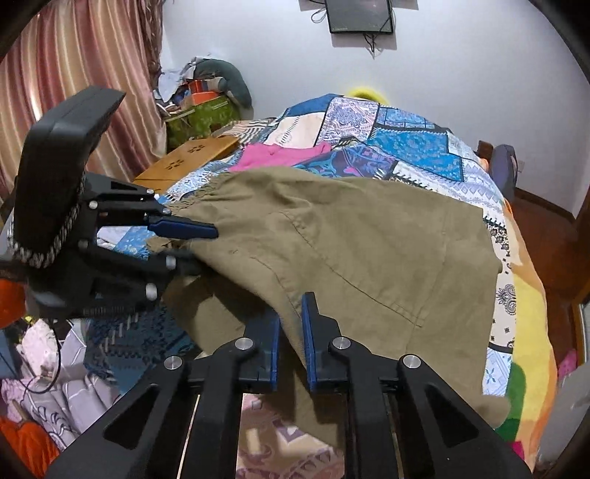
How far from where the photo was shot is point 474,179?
0.33 metres

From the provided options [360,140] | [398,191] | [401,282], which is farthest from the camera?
[360,140]

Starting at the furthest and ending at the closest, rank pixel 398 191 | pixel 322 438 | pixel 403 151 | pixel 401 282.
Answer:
pixel 403 151 → pixel 398 191 → pixel 401 282 → pixel 322 438

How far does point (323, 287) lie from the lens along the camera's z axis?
0.16m

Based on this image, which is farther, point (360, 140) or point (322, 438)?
point (360, 140)

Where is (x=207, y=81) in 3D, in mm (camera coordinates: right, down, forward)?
(-618, -1242, 1328)

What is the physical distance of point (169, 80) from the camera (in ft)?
4.57

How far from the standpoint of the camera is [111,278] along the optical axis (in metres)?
0.10

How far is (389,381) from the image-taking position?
0.06 metres

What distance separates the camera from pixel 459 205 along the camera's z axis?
253 mm

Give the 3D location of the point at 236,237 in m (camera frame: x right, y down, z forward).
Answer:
(-0.041, -0.006, 0.176)

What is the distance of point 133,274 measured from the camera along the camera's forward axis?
0.354ft

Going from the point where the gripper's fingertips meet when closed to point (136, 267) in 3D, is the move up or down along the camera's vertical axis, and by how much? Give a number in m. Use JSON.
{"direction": "up", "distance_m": 0.023}

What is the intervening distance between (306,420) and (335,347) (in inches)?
3.09

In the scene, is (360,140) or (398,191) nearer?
(398,191)

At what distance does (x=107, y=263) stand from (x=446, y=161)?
1.899ft

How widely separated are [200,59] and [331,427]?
202.0 centimetres

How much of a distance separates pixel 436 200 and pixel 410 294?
171 mm

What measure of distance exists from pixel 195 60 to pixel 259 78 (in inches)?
21.30

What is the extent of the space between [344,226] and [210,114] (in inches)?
63.25

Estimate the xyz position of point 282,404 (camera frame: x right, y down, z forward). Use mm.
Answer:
(-4, 99, 116)

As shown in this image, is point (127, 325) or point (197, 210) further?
point (197, 210)

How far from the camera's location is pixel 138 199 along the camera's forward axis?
153 mm

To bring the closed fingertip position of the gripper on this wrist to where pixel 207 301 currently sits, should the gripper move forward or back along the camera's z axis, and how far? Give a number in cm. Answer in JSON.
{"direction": "forward", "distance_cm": 3.0}

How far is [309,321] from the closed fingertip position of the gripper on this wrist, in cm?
3.5

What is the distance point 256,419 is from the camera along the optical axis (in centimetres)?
10.9

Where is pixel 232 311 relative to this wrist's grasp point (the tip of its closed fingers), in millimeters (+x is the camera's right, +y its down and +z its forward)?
(-40, 10, 23)
